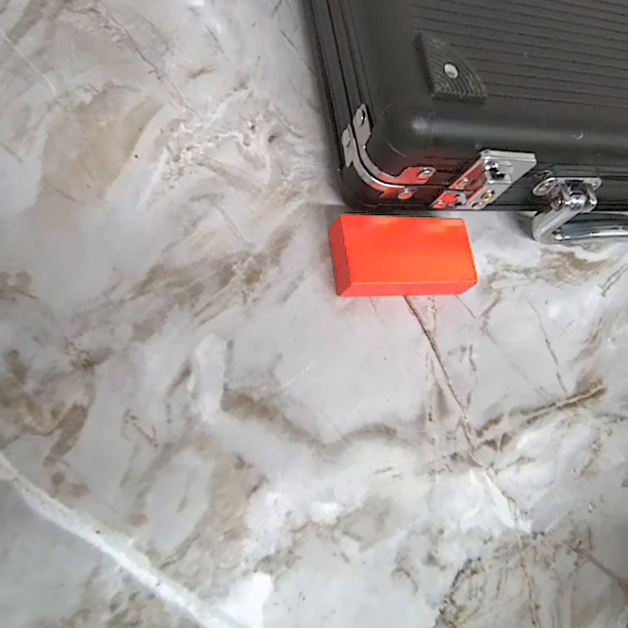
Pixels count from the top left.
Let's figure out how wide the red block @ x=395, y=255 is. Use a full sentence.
The real width of the red block @ x=395, y=255 is roughly 1.2 in.

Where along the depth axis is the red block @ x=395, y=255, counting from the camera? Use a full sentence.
From the viewpoint of this photo, the red block @ x=395, y=255 is 10.3 in away.

